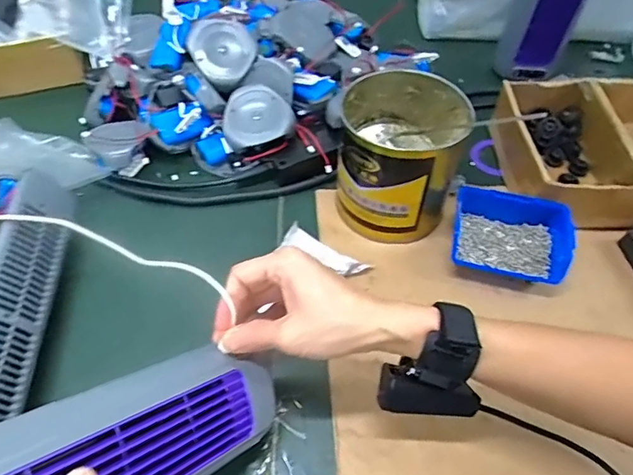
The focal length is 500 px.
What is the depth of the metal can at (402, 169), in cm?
51.0
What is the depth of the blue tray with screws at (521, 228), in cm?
50.6
